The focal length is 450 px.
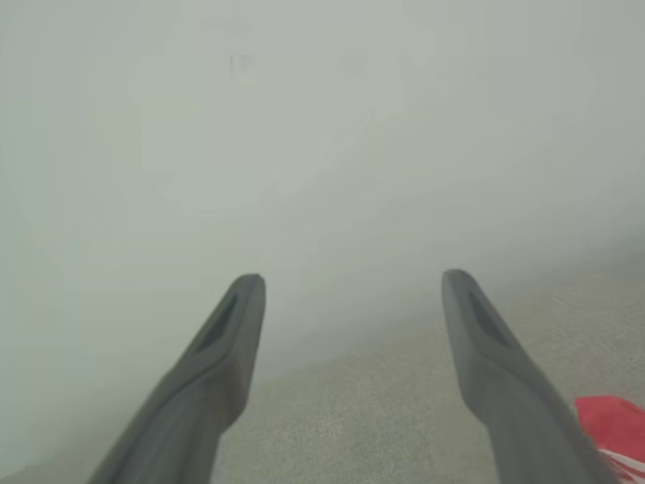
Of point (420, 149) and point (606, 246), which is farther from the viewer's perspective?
point (606, 246)

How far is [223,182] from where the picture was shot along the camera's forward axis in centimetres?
50.4

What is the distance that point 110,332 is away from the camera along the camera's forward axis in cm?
56.4

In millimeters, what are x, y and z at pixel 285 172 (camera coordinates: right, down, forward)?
(-39, -77, 507)

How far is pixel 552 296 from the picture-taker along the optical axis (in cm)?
40.5

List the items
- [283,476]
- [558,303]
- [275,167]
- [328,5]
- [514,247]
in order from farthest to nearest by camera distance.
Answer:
[514,247] → [275,167] → [328,5] → [558,303] → [283,476]

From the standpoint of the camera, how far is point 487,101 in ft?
1.64

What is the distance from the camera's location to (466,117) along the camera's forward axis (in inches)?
19.87

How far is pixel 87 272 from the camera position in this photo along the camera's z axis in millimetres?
528

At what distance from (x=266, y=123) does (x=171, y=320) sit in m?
0.27

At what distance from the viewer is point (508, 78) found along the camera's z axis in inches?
19.35

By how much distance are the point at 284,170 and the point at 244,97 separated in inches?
3.35

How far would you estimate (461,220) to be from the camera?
21.96 inches

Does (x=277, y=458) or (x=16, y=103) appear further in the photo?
(x=16, y=103)

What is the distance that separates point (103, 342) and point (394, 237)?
37.8 cm

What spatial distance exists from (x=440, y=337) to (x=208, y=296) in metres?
0.29

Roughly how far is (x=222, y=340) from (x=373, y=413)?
0.28 meters

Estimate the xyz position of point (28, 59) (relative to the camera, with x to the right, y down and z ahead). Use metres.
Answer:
(-0.268, -0.168, 0.436)

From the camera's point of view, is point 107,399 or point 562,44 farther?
point 107,399

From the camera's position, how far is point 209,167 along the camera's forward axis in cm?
49.5

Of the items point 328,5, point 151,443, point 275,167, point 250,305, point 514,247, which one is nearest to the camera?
point 151,443

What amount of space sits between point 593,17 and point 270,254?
1.515ft

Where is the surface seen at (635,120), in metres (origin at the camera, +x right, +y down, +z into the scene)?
(0.403, -0.158, 0.531)
